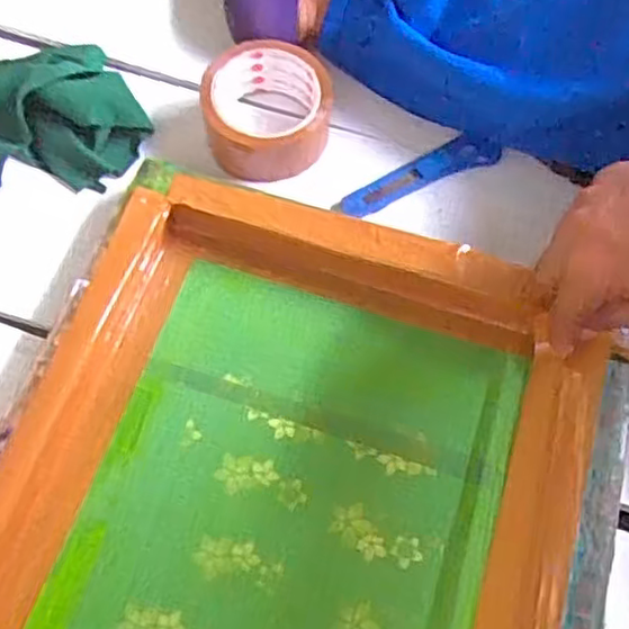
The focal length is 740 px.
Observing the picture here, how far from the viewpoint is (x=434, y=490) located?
0.470 metres

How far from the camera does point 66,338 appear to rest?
18.58 inches

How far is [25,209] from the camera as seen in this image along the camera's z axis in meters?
0.539

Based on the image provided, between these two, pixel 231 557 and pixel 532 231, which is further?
pixel 532 231

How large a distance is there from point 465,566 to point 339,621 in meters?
0.083

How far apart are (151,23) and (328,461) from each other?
0.388m

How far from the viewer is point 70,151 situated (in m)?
0.542

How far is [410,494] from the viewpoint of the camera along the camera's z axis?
1.540ft

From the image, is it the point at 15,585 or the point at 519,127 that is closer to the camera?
the point at 15,585

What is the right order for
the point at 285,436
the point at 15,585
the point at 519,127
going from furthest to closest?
the point at 519,127
the point at 285,436
the point at 15,585

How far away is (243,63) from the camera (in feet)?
1.815

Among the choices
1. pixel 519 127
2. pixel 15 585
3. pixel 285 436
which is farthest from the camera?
pixel 519 127

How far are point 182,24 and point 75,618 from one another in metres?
0.449

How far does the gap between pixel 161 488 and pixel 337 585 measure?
0.400 ft

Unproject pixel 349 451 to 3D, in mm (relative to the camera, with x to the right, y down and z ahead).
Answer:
(22, 87, 479)

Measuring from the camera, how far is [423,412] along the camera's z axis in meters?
0.487

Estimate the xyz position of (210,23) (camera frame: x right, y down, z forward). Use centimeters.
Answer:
(-8.6, -24.2, 60.0)

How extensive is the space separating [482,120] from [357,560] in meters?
0.322

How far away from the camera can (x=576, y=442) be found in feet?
1.573

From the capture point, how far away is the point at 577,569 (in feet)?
1.394

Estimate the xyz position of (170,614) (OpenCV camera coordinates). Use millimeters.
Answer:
(-84, 174, 442)

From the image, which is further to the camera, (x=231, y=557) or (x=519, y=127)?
(x=519, y=127)

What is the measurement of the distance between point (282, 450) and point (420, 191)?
8.65 inches
